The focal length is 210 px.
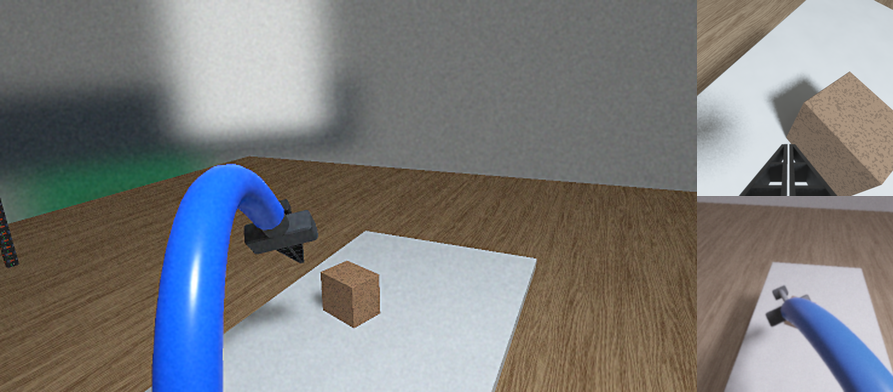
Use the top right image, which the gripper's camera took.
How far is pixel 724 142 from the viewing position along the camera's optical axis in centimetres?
27.9

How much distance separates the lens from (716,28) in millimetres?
1501

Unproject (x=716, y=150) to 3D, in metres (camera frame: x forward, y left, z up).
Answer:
(0.271, 0.102, -0.068)

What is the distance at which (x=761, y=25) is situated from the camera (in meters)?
1.626

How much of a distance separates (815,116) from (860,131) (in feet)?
0.159

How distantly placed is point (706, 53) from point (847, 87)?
130.8cm

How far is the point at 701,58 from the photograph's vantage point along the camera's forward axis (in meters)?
1.324

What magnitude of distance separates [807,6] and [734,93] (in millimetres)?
297

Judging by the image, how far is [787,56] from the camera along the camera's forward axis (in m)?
0.394

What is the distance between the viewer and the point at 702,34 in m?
1.439

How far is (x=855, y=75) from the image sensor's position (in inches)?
16.07

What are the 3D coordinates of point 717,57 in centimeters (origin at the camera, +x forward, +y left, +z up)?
(135.7, 50.7, 26.2)

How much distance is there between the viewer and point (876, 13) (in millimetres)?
554

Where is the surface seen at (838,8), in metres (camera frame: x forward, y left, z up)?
(0.525, -0.107, 0.221)

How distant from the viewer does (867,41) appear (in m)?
0.475

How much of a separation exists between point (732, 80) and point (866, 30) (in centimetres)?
33.8
